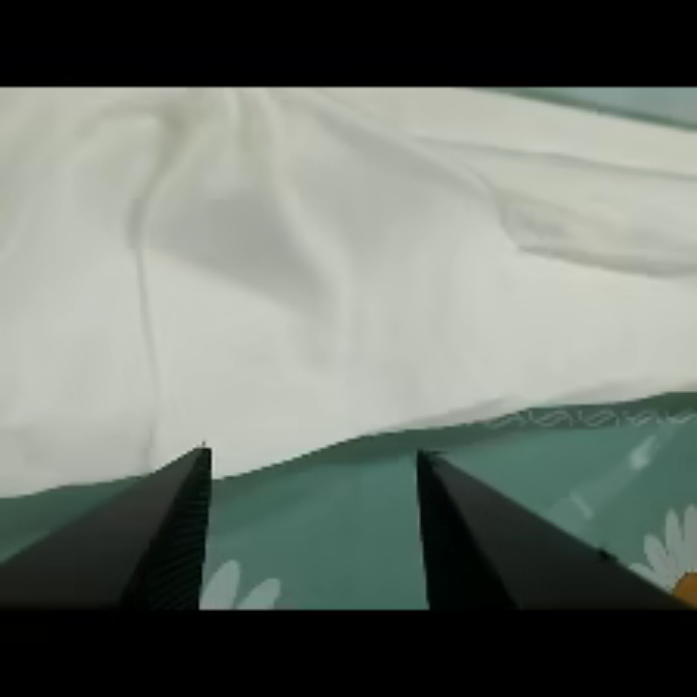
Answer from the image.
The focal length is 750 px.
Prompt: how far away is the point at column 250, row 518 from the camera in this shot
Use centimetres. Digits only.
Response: 31.4

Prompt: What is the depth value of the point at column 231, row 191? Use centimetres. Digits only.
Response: 30.7

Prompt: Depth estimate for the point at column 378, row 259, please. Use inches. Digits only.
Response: 13.4

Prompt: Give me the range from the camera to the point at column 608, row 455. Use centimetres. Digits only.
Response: 41.3

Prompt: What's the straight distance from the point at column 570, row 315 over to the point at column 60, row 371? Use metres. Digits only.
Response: 0.260

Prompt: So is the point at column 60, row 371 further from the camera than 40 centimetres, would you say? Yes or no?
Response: No

